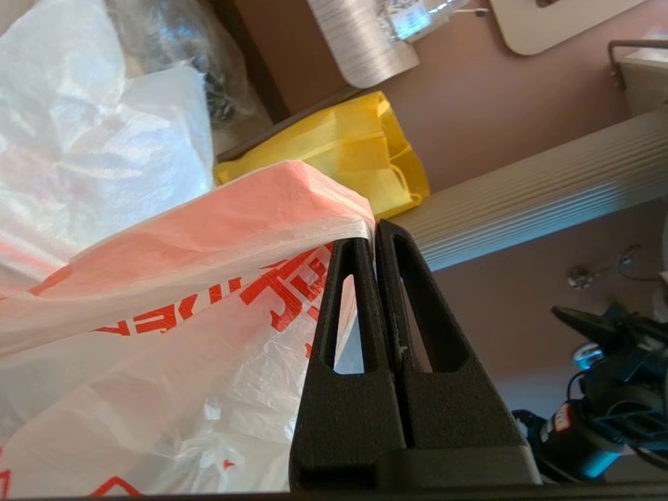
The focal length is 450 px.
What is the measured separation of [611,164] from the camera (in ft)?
2.15

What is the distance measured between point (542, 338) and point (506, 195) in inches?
22.58

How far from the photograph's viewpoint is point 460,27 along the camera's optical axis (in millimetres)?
890

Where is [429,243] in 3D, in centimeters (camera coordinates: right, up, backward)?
(16.1, 1.2, -78.2)

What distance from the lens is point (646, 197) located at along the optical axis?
666 mm

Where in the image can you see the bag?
(133, 335)

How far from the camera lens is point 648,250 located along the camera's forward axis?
3.184 ft

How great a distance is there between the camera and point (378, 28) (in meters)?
0.69

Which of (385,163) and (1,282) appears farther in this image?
(385,163)

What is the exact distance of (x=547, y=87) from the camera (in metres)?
0.89

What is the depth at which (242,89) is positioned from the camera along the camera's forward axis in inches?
35.25

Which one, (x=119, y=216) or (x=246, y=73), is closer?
(x=119, y=216)

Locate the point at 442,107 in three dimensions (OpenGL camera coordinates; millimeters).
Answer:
(225, 300, -958)

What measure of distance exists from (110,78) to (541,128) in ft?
2.58

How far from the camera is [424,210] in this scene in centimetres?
81.6

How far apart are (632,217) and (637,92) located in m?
0.28

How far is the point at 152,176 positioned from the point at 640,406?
65.3 centimetres

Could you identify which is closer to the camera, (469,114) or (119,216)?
(119,216)
